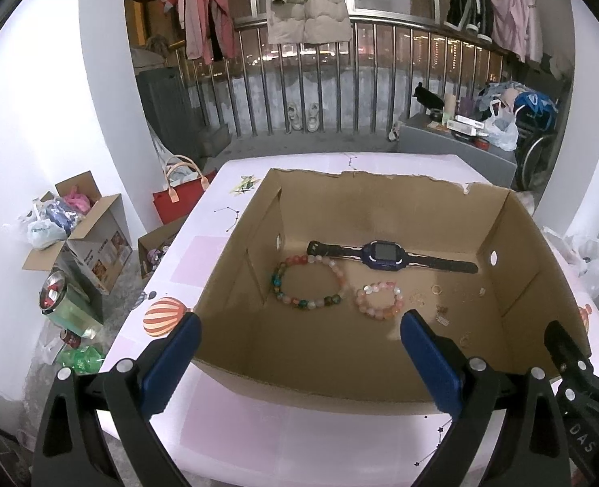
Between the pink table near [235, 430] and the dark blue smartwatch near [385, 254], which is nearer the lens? The pink table
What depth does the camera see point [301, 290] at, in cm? About 27.7 cm
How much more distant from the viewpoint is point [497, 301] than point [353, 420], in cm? About 5.5 cm
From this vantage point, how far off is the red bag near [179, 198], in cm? About 96.4 cm
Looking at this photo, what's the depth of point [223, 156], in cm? About 174.5 cm
